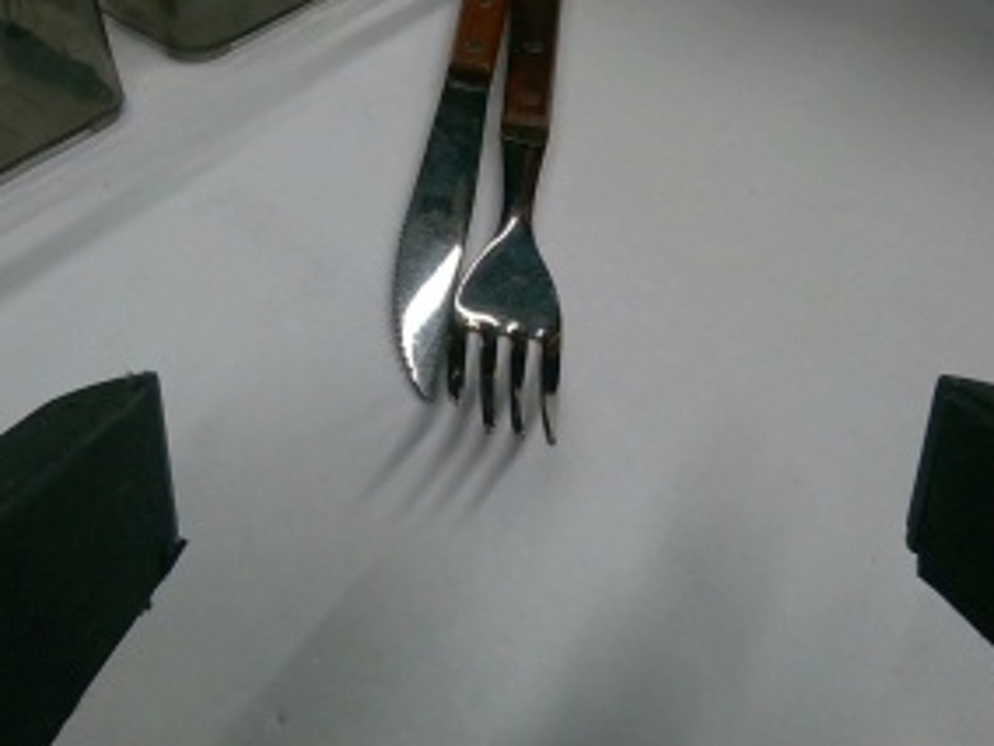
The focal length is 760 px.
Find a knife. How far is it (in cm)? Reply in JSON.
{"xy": [432, 232], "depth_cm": 18.0}
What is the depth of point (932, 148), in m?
0.230
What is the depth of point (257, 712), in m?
0.116
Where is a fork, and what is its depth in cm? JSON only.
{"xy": [505, 306], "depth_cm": 16.8}
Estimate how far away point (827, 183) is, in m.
0.213
